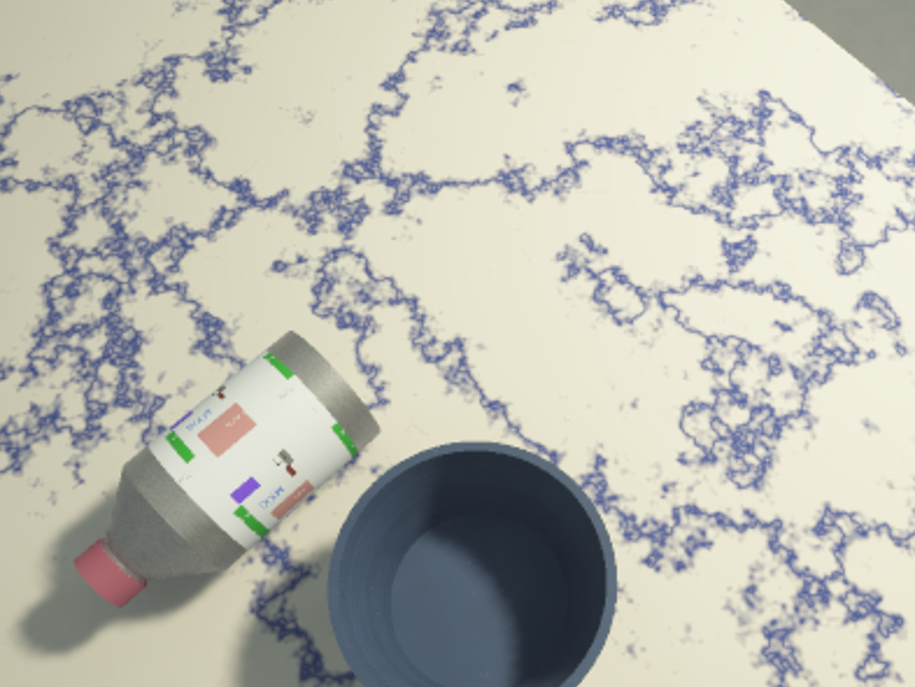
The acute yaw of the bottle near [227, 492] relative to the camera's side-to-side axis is 43 degrees.
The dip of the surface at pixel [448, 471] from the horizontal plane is 77 degrees.
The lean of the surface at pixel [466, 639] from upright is 90 degrees.
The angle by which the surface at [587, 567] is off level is 77 degrees.
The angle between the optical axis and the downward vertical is 27 degrees.
